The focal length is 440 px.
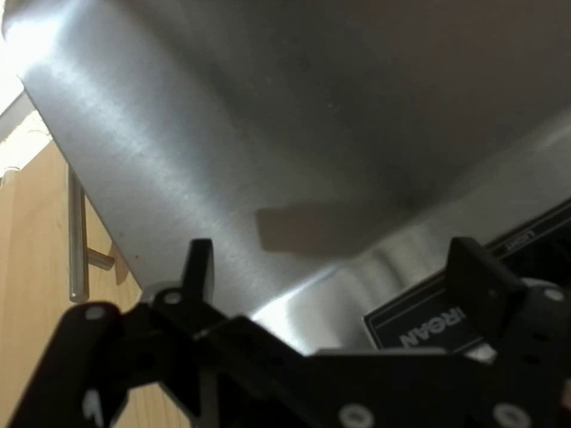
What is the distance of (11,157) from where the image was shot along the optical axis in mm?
1076

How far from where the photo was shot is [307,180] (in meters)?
0.178

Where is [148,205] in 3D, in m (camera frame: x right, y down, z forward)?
(-0.056, -0.003, 0.176)

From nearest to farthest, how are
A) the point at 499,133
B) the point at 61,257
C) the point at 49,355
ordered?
the point at 49,355 → the point at 499,133 → the point at 61,257

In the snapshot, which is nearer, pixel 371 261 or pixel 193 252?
pixel 193 252

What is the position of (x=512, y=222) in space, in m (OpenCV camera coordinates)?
(0.087, 0.003, 0.175)

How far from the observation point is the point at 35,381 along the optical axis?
0.081m

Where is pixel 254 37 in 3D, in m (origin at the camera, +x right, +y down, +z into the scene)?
(-0.010, -0.059, 0.147)

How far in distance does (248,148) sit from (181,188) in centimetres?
3.2

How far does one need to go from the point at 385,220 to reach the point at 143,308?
113 millimetres

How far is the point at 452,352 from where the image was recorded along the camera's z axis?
16.5 centimetres

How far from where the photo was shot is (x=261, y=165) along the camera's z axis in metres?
0.172

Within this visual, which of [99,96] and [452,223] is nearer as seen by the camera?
[99,96]

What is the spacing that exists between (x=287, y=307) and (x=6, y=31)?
15.6 centimetres

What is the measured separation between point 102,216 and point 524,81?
170 millimetres

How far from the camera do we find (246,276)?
200mm

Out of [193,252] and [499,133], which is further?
[499,133]

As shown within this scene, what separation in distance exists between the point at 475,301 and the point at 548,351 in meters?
0.054

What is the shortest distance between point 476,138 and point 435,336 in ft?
0.256

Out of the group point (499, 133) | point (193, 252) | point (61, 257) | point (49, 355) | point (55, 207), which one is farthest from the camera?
point (55, 207)

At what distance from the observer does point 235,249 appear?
7.55 inches

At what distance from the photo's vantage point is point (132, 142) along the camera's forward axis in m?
0.161

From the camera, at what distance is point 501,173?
0.599ft
